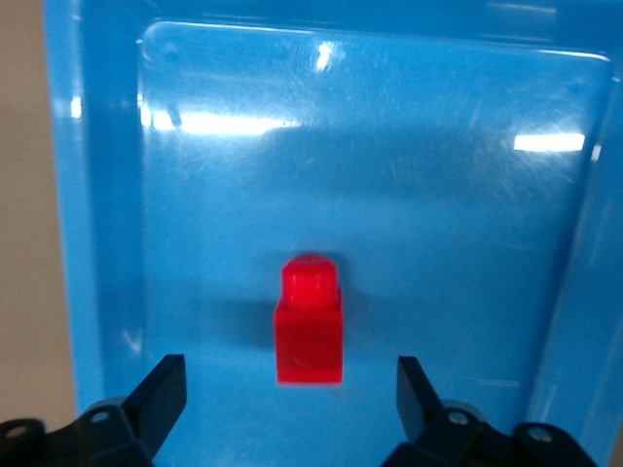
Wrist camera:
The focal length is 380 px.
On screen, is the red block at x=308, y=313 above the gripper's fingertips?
Yes
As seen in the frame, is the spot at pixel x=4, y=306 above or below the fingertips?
Above
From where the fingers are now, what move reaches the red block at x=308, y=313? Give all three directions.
Right: 0.007 meters; up: 0.029 meters; forward: 0.004 meters
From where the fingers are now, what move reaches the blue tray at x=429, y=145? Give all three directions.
Right: 0.064 meters; up: 0.104 meters; forward: 0.022 meters
